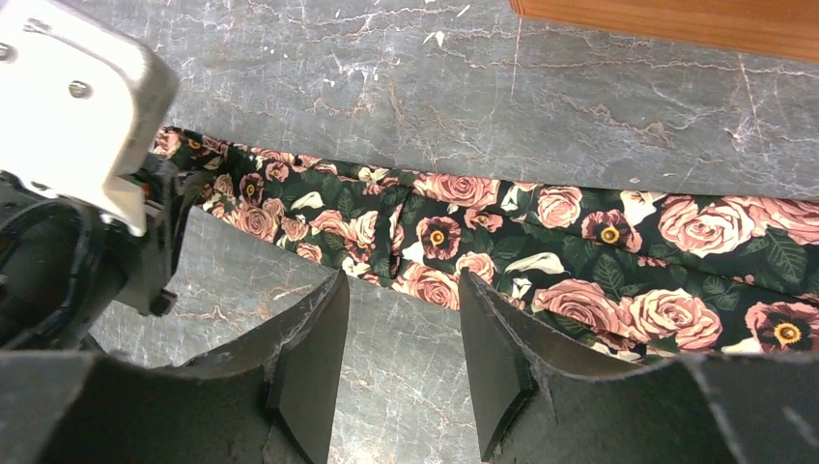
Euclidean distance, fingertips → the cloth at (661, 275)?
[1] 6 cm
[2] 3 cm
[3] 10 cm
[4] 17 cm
[3]
